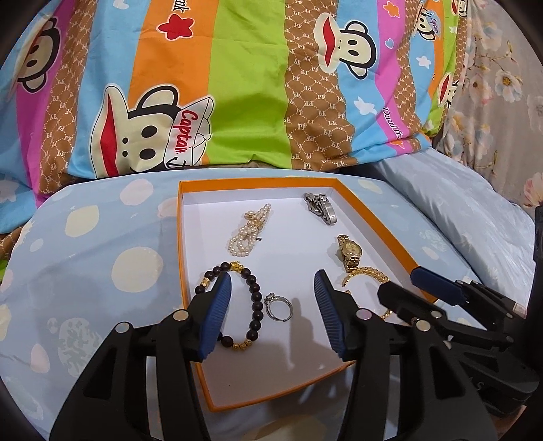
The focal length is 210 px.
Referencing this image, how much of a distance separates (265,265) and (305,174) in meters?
0.20

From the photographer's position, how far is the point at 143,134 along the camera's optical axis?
9.96 inches

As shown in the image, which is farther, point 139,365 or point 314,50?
point 314,50

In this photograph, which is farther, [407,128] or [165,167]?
[407,128]

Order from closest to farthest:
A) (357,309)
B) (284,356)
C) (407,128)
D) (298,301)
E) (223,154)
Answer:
(357,309) → (284,356) → (298,301) → (223,154) → (407,128)

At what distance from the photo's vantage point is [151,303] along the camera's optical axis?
0.13 m

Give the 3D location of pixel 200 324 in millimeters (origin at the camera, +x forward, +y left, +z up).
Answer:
(73, 29, -42)

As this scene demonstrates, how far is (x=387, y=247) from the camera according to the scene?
0.20 metres

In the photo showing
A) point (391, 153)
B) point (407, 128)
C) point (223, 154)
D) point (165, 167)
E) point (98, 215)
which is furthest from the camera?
point (407, 128)

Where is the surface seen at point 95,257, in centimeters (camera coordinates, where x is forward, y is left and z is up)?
(14.1, 16.3, -3.5)

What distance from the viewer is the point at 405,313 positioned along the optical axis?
9.7 centimetres

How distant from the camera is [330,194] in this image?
11.20 inches

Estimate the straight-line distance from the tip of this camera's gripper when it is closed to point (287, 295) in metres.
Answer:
0.04

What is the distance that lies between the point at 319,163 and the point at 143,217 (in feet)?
1.01

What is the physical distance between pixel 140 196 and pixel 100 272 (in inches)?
4.40

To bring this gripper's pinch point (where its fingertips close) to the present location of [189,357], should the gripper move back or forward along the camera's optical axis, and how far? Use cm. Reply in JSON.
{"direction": "back", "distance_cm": 6.8}

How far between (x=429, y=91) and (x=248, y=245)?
86.9cm

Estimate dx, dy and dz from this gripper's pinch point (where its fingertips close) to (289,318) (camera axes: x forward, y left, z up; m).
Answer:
(0.014, -0.014, -0.039)

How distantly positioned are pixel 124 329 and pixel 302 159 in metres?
0.35

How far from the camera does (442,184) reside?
0.37m

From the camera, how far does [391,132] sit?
43.5cm

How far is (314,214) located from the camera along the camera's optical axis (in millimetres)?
251

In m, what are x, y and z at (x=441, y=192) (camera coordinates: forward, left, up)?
(0.333, -0.363, 0.060)

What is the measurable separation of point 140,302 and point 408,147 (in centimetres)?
64.0

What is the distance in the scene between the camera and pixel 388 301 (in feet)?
0.38

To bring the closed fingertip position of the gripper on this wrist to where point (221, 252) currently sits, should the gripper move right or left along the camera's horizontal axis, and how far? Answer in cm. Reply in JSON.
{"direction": "left", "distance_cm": 4.4}

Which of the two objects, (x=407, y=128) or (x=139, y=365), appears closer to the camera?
(x=139, y=365)
